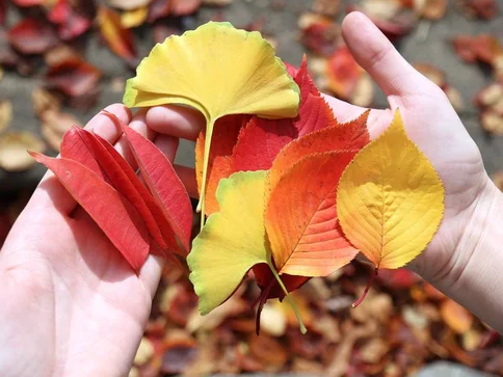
Could you tell me the width of the yellow ginkgo leaf @ 215,78 (cm)? Round it. Reply in plain English. Approximately 9cm.
How long is the narrow red leaf @ 161,183, as best you can tell (cm)? Round it. Reply in plain English. 8cm end to end.
